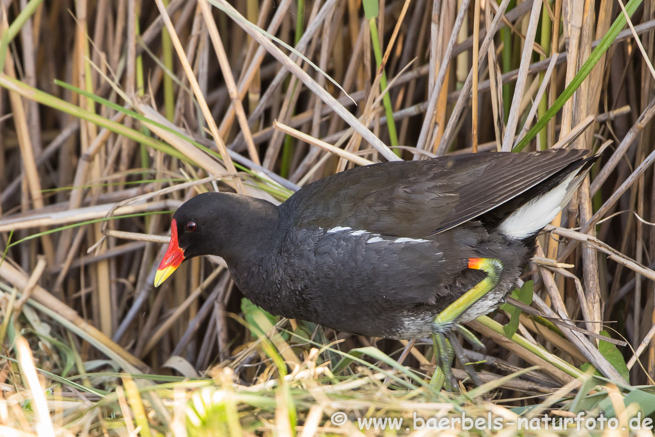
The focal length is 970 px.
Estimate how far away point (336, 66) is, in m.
0.823
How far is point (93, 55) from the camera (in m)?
0.834
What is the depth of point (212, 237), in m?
0.709
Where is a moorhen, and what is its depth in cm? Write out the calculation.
Location: (387, 241)
Opposite edges: (158, 270), (564, 205)
Apparent span = √((564 − 158)² + (270 − 205)²) = 411 px
Actual span ≈ 28.0 cm
Distance = focal length × actual span ÷ apparent span = 970 × 28.0 ÷ 411 = 66.1 cm
